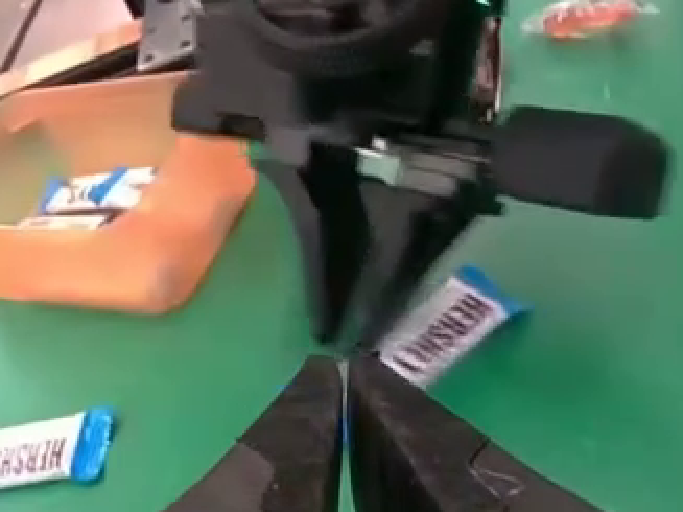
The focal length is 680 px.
[request] Where in the image can you see a candy? Don't guess: give 'missing' if it isn't shown.
[reply] (456,327)
[request] Say the depth of the spot at (138,268). Answer in millimetres.
[reply] 308 millimeters or so.
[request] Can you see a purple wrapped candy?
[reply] no
